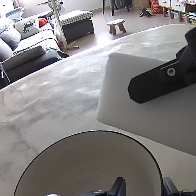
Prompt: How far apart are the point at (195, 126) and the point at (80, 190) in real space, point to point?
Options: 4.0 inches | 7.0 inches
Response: 4.0 inches

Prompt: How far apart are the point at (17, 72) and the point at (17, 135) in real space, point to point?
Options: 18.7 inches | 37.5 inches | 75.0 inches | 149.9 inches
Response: 37.5 inches

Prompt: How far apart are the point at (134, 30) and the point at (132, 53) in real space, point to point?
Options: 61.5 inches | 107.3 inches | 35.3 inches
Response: 107.3 inches

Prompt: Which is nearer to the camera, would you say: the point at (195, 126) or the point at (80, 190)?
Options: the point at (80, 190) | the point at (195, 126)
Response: the point at (195, 126)

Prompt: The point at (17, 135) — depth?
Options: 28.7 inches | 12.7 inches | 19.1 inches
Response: 12.7 inches

